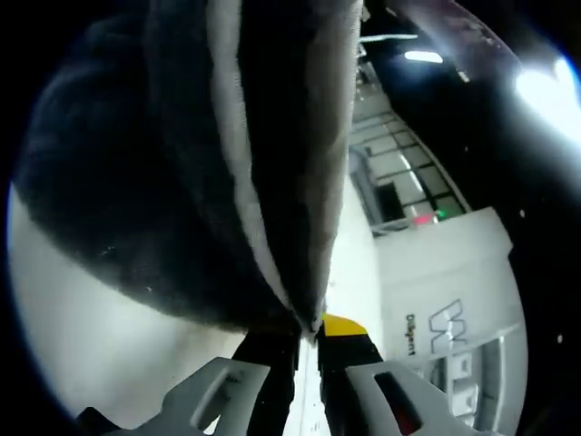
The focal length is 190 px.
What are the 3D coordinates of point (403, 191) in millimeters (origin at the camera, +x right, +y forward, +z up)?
(2077, 3518, 729)

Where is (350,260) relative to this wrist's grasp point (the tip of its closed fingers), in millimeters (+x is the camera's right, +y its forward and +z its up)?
(94, 275, -17)

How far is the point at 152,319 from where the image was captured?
6.3 cm

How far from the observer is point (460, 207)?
2.651 meters

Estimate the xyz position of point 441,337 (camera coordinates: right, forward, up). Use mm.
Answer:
(1617, 1515, -1283)

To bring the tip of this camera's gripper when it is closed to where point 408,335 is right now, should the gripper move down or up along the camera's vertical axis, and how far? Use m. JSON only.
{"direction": "down", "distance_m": 1.234}

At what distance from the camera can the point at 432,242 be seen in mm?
2093

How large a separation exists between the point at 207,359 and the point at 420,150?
5125 mm

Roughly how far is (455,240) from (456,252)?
175 millimetres

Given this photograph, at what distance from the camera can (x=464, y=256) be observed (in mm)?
1778

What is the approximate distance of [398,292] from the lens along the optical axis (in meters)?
2.098

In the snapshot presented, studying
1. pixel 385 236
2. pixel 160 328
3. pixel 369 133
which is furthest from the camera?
pixel 369 133

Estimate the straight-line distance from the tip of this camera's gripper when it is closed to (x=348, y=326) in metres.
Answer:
0.038

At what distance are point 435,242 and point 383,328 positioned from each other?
1.272 metres

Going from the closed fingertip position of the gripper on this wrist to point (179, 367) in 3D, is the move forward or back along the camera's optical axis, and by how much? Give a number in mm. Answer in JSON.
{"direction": "back", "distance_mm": 65}

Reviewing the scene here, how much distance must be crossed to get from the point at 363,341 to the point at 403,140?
5.472m

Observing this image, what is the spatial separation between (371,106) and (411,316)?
561.4 centimetres

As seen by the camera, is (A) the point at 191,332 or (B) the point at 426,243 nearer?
(A) the point at 191,332

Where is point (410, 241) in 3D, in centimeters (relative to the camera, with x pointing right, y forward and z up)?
(144.1, 226.7, -19.1)

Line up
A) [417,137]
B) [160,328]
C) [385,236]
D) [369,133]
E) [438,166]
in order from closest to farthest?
[160,328] → [385,236] → [438,166] → [417,137] → [369,133]

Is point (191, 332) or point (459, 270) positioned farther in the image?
point (459, 270)

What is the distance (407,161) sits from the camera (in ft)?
12.634

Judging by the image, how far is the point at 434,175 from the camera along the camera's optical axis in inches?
129.45

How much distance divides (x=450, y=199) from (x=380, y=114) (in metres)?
3.661

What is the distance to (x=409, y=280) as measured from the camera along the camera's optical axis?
2079 millimetres

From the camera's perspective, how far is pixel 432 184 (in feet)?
10.554
